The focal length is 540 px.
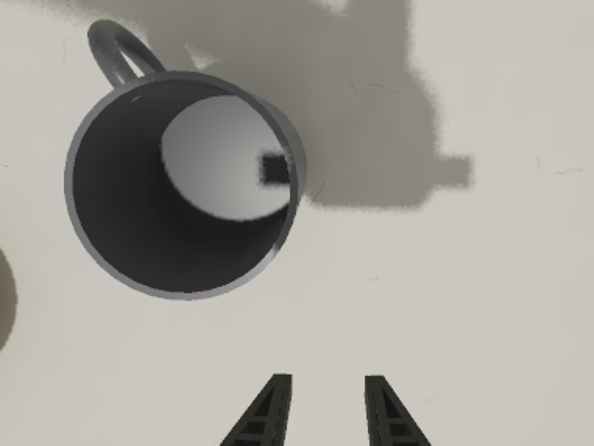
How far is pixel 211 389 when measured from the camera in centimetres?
32.6

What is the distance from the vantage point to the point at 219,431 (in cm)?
33.1

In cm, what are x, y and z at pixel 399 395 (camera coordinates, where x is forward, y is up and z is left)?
(32.2, -10.1, -6.2)

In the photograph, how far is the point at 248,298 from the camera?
0.316 meters

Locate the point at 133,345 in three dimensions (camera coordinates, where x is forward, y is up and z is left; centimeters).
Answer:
(32.4, -6.9, 9.1)

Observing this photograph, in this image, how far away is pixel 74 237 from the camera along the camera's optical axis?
12.40 inches

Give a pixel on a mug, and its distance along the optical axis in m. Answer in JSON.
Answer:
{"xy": [180, 175], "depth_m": 0.302}

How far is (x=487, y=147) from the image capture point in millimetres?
294

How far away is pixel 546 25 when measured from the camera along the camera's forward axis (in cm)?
28.1

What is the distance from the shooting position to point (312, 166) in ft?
0.987

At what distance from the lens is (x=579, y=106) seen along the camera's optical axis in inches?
11.30
